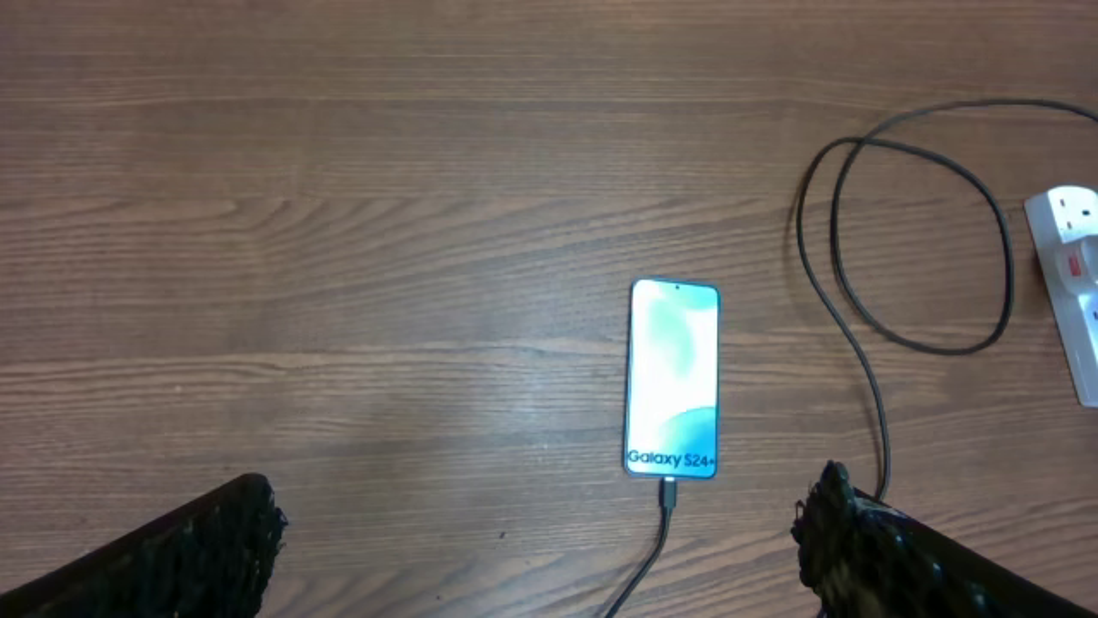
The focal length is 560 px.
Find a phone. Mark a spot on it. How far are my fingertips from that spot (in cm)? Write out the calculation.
Where the fingertips would meet: pixel (544, 507), depth ≈ 9.5 cm
Phone: pixel (673, 397), depth ≈ 44.9 cm
Ahead = object depth − fingertip depth = 44.9 − 9.5 = 35.4 cm
Right of the fingertips ≈ 10.0 cm
Down from the fingertips ≈ 3.6 cm
Straight-line distance = √(ahead² + right² + down²) = √(35.4² + 10.0² + 3.6²) = 37.0 cm
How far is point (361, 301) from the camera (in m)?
0.435
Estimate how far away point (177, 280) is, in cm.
41.8
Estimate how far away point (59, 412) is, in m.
0.389
